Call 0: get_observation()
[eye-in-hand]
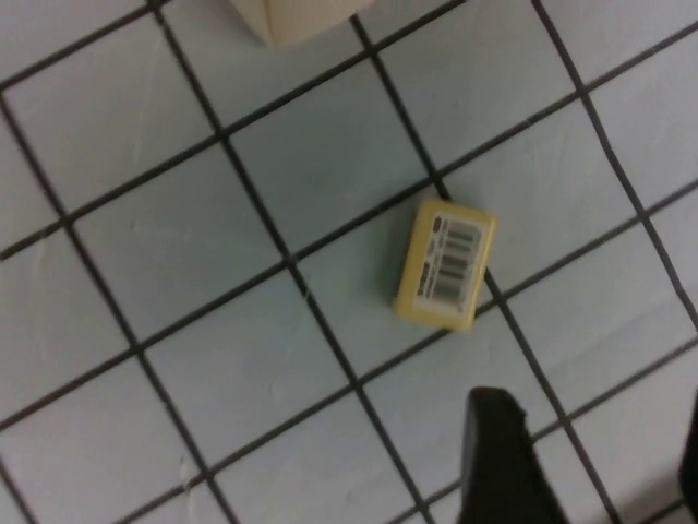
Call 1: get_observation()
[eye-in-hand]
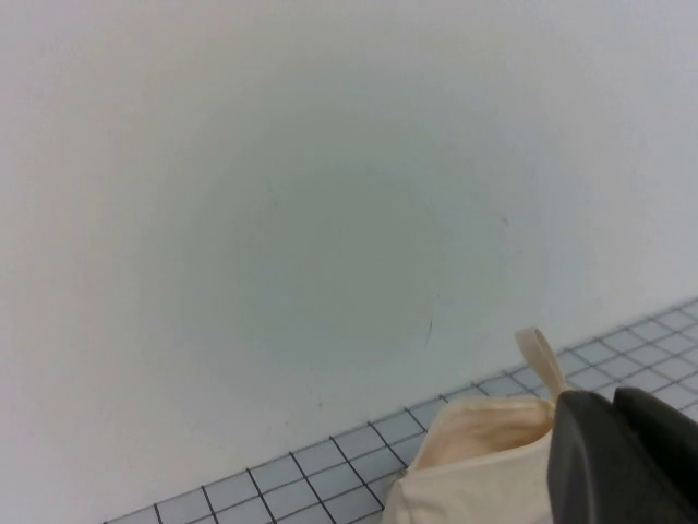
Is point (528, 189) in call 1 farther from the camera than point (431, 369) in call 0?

yes

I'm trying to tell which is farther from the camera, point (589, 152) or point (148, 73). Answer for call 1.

point (589, 152)

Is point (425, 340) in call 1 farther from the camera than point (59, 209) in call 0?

yes

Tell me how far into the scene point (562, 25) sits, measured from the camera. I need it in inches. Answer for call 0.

~8.2 inches

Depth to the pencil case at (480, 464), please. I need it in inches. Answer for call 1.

~20.4 inches

